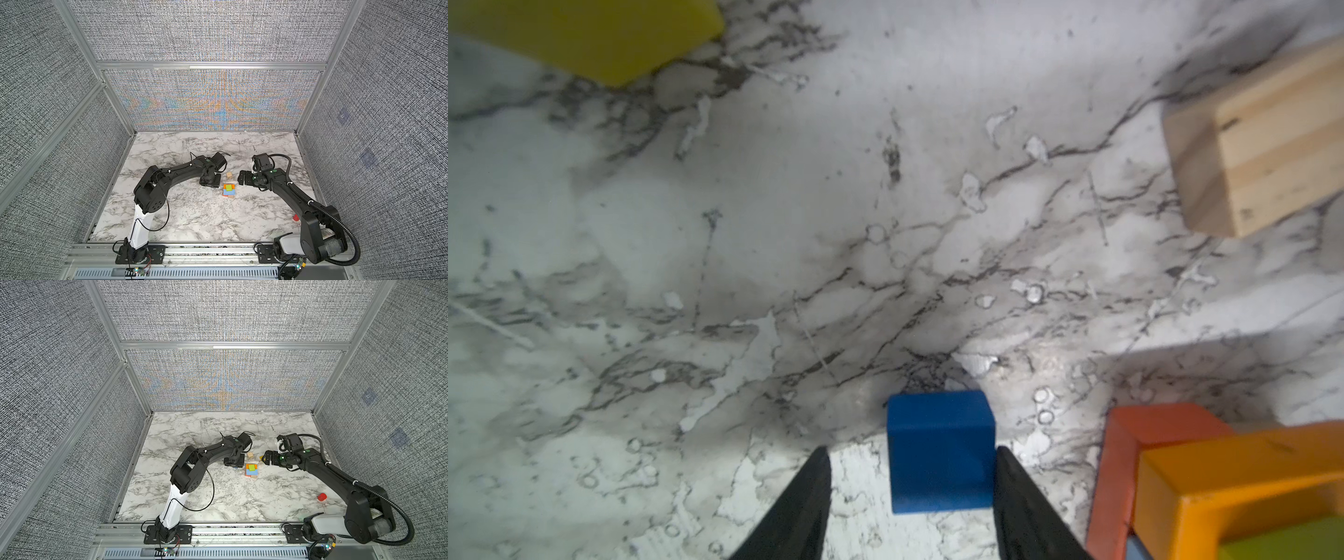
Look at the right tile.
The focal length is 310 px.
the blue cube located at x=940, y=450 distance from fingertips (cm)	1.6
